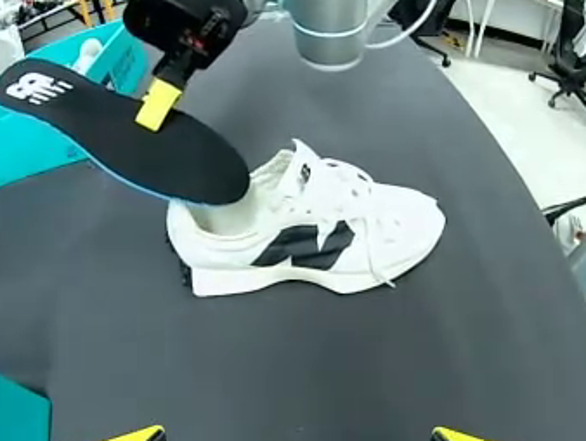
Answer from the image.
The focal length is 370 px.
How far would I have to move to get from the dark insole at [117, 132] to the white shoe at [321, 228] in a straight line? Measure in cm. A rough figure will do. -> That's roughly 20 cm.
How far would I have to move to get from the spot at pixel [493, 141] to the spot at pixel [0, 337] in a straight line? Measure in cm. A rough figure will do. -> That's roughly 80 cm.
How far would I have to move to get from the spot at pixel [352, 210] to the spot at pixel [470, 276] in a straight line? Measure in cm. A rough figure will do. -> That's roughly 17 cm.
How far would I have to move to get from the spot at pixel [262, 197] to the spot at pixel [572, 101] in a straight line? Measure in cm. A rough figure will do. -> That's roughly 333 cm.
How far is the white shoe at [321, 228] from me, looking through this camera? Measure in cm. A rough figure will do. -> About 34 cm.
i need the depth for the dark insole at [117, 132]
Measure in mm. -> Approximately 270 mm.
